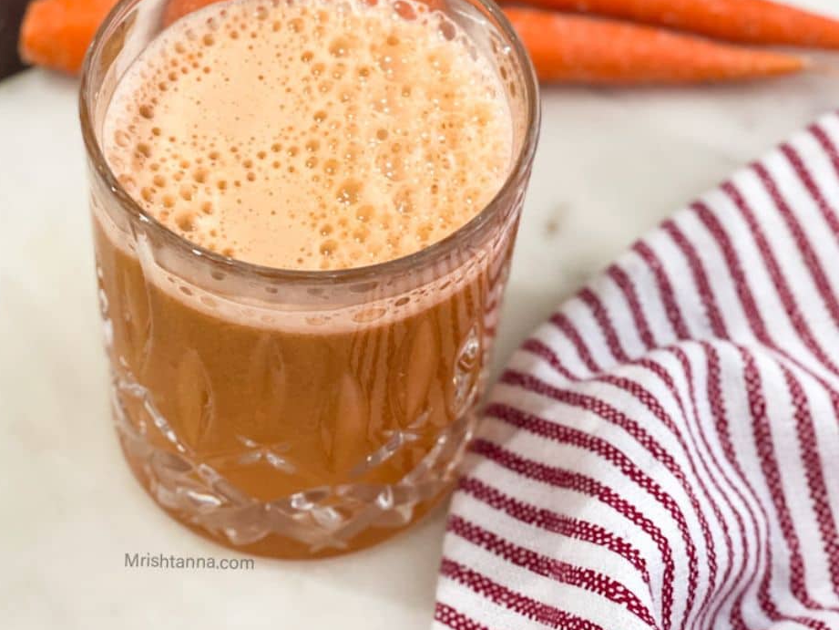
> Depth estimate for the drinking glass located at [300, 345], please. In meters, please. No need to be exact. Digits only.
0.43
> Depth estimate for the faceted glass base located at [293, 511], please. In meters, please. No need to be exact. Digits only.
0.48
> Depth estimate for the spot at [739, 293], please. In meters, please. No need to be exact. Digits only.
0.52
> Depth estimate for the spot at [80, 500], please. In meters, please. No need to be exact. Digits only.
0.50
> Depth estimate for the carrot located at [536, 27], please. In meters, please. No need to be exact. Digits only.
0.58
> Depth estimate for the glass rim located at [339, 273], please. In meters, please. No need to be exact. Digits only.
0.42
